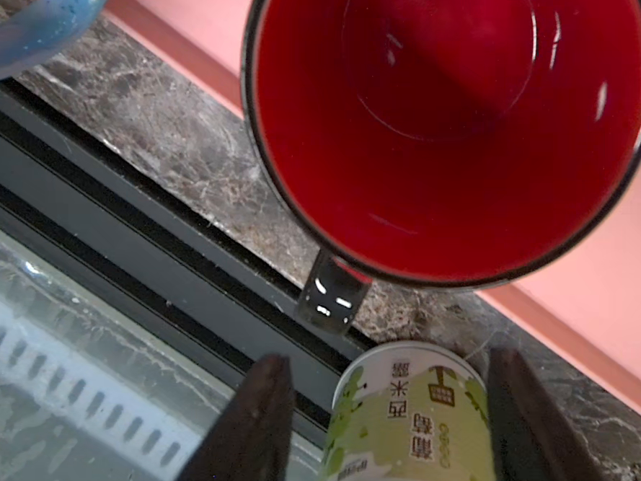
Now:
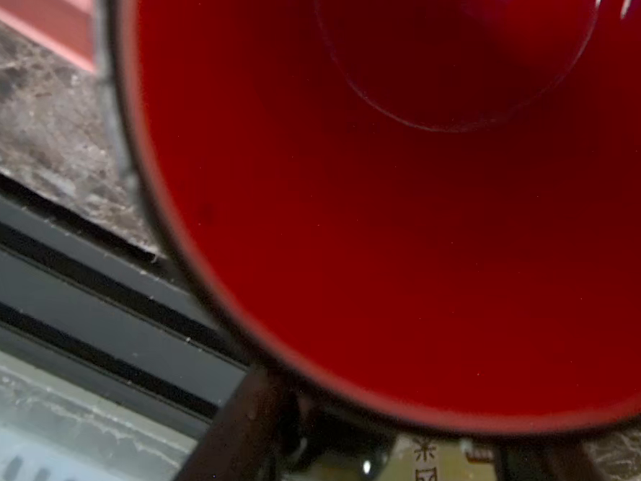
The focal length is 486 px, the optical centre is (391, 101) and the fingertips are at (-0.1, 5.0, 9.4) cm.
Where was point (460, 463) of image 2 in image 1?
[424, 399]
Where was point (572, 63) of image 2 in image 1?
[520, 100]
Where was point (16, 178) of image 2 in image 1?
[120, 153]
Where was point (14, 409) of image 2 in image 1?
[87, 335]
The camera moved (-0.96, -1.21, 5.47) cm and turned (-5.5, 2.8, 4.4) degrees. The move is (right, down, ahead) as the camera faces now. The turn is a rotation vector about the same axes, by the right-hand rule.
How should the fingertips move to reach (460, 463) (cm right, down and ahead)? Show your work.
Match in image 1: (424, 399)
Lens distortion: small
Without the rotation = (424, 399) rotated by (5.5, -2.8, -4.4) degrees = (419, 335)
Disparity in y = 335 − 463 = -128 px
Pixels from centre = 335 − 101 = 234 px
Depth = (focal length × move down − pixels from centre × move ahead) ÷ disparity = (486 × (-1.21) − 234 × 5.47) ÷ (-128) = (-588.06 − 1279.98) ÷ (-128) = -1868.04 ÷ (-128) = 14.6 cm
Right of the camera ≈ 2.1 cm
Down from the camera ≈ 10.2 cm
From the fingertips = (right, down, depth) − fingertips = (2.1, 10.2, 14.6) − (-0.1, 5.0, 9.4) = (2.2, 5.2, 5.2) cm
Between the fingers? no
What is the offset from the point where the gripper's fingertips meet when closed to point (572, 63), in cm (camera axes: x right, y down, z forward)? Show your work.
Match in image 1: (520, 100)
Lens distortion: small
Without the rotation = (520, 100) rotated by (5.5, -2.8, -4.4) degrees = (493, 45)
Disparity in x = 493 − 572 = -79 px
Pixels from centre = 493 − 391 = 102 px
Depth = (focal length × move right − pixels from centre × move ahead) ÷ disparity = (486 × (-0.96) − 102 × 5.47) ÷ (-79) = (-466.56 − 557.94) ÷ (-79) = -1024.5 ÷ (-79) = 13.0 cm
Right of the camera = (x − centre x) × depth ÷ focal length = (572 − 391) × 13.0 ÷ 486 = 4.8 cm
Down from the camera = (y − centre y) × depth ÷ focal length = (63 − 101) × 13.0 ÷ 486 = -1.0 cm
From the fingertips = (right, down, depth) − fingertips = (4.8, -1.0, 13.0) − (-0.1, 5.0, 9.4) = (4.9, -6.0, 3.6) cm
Between the fingers? no
